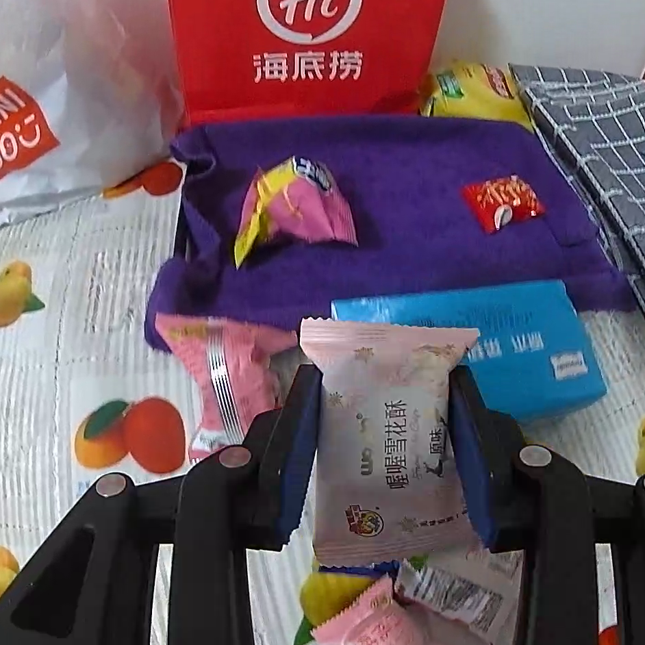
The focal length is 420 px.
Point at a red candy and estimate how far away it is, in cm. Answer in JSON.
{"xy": [502, 203], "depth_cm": 34.9}
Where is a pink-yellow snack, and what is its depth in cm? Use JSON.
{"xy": [295, 209], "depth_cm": 26.5}
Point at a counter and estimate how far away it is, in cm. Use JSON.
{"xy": [48, 357], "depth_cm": 23.3}
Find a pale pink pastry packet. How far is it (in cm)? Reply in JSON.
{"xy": [383, 445], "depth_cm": 10.2}
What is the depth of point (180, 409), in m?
0.23
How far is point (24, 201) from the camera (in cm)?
28.5
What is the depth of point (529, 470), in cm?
6.9
